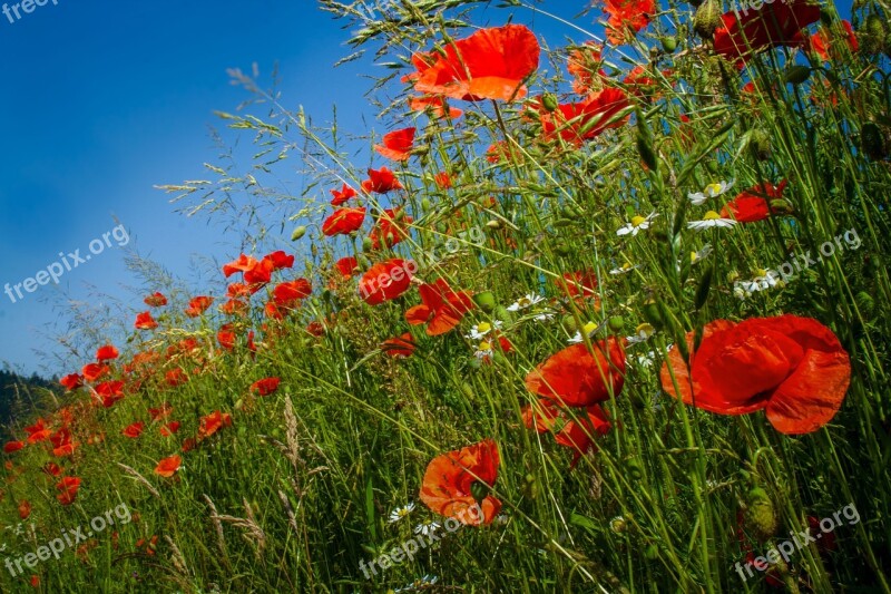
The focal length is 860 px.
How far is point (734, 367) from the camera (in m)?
0.341
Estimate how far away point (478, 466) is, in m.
0.481
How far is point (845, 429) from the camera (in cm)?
44.6
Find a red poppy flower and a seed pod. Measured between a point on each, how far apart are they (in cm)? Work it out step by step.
Red poppy flower: at (764, 371), depth ≈ 34.0 cm
Seed pod: at (760, 514), depth ≈ 35.0 cm
Gap across the image ≈ 5.9 cm
Depth gap = 35.0 − 34.0 = 1.0 cm
Straight-line distance = √(gap across the image² + depth gap²) = √(5.9² + 1.0²) = 6.0 cm
